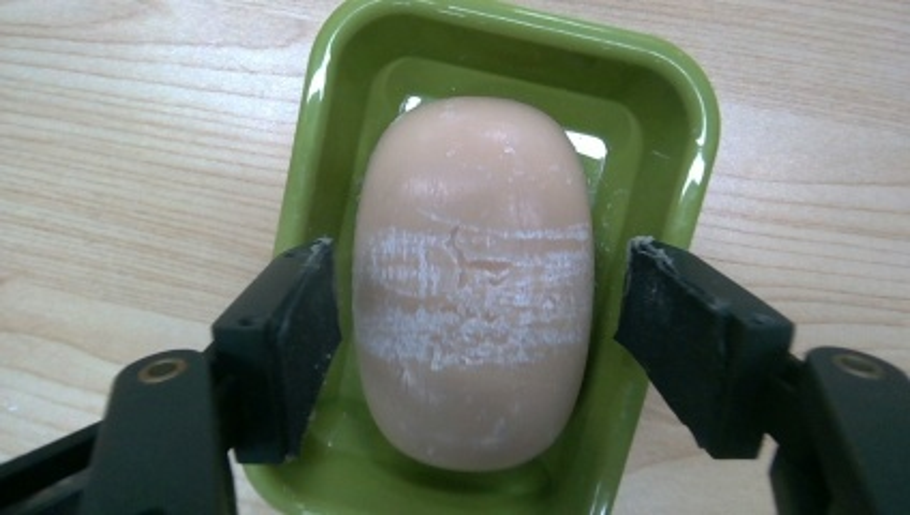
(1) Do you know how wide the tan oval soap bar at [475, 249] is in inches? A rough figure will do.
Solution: Approximately 2 inches.
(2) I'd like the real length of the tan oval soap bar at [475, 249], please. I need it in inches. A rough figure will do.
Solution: Approximately 3 inches.
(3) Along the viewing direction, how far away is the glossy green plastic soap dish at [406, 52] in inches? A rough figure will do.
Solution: Approximately 5 inches.
